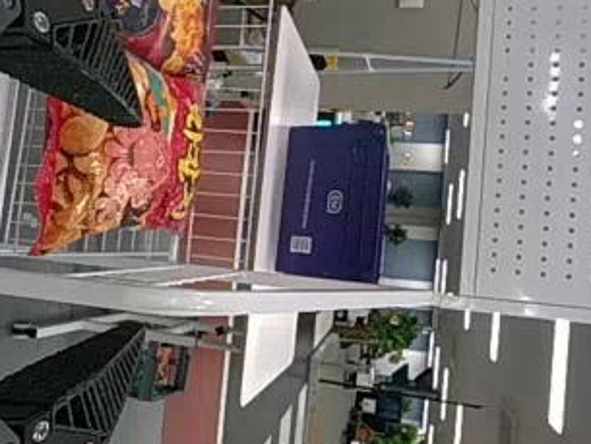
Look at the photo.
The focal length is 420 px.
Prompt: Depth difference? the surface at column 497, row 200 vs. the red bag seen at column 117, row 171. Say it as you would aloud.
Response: One hundred twenty-three millimetres.

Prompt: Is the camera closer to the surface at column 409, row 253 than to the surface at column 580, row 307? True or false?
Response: False.

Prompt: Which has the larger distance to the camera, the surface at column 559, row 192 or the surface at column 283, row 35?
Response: The surface at column 283, row 35.

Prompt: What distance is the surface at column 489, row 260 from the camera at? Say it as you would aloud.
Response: Four hundred forty-three millimetres.

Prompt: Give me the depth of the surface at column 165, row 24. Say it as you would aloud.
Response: Four hundred one millimetres.

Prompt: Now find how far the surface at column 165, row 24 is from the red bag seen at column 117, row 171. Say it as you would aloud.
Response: One hundred seventy-one millimetres.

